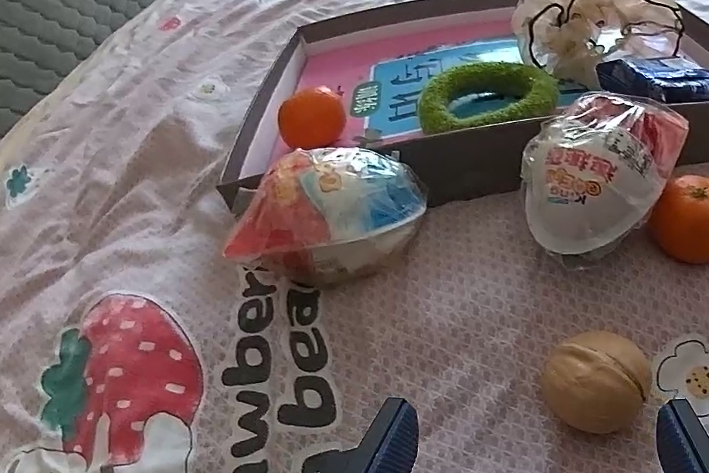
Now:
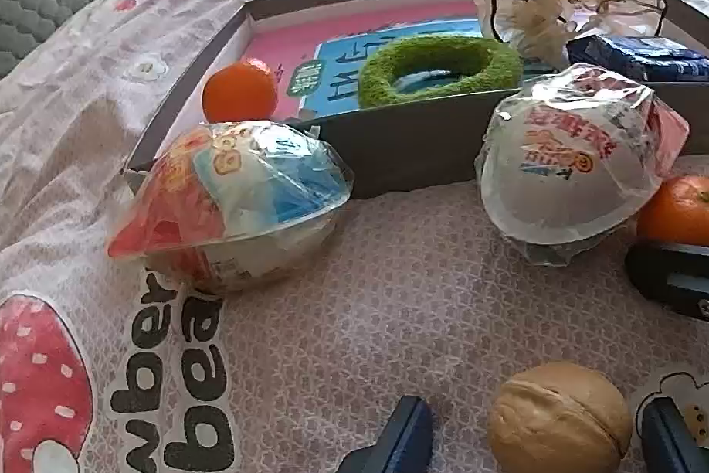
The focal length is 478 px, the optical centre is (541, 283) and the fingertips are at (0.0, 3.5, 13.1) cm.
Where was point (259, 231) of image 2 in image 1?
[359, 236]
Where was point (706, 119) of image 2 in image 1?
out of view
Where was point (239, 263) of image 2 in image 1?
[339, 261]
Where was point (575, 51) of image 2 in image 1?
[603, 73]
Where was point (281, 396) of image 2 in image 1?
[377, 364]
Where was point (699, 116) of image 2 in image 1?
out of view
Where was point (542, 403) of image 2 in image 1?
[584, 358]
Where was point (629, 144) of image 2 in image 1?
[628, 164]
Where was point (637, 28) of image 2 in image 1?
[658, 47]
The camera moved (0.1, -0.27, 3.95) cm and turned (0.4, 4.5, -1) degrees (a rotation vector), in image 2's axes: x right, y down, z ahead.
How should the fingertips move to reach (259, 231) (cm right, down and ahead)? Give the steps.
Same point in image 1: (359, 236)
Lens distortion: too large to triangulate
Depth by eye ≈ 11.3 cm
Right of the camera ≈ -7.7 cm
Down from the camera ≈ -1.4 cm
From the fingertips = (right, down, depth) - fingertips = (-7.7, -1.4, 11.3) - (0.0, 3.5, 13.1) = (-7.7, -4.9, -1.8) cm
Between the fingers? no
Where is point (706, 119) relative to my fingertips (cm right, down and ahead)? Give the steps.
Same point in image 1: out of view, so can't triangulate
Depth by eye ≈ 19.3 cm
Right of the camera ≈ 7.3 cm
Down from the camera ≈ -7.2 cm
From the fingertips = (right, down, depth) - fingertips = (7.3, -7.2, 19.3) - (0.0, 3.5, 13.1) = (7.3, -10.7, 6.2) cm
Between the fingers? no
